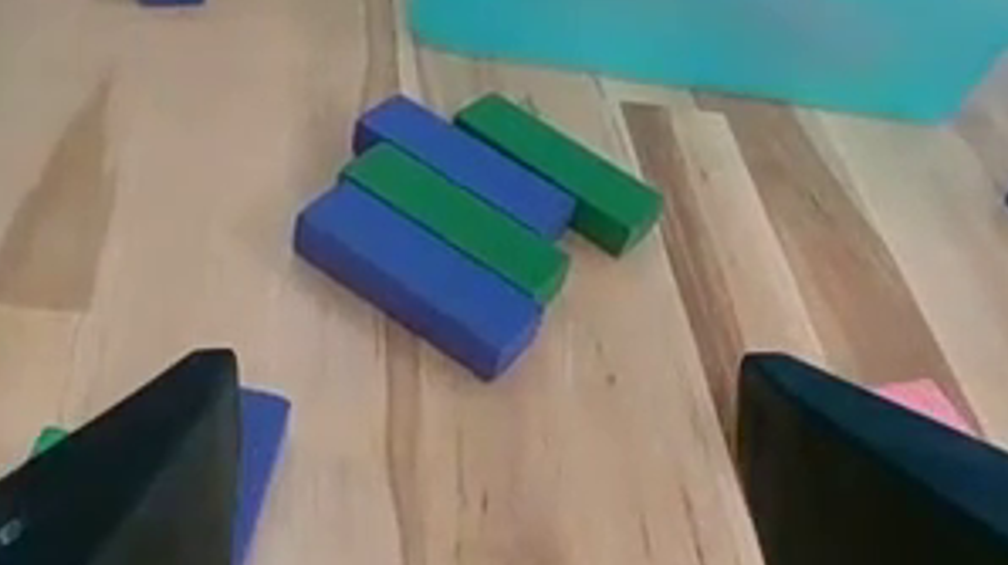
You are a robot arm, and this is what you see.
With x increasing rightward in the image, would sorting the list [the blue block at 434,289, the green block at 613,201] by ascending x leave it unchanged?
Yes.
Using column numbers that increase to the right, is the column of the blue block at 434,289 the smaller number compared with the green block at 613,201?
Yes.
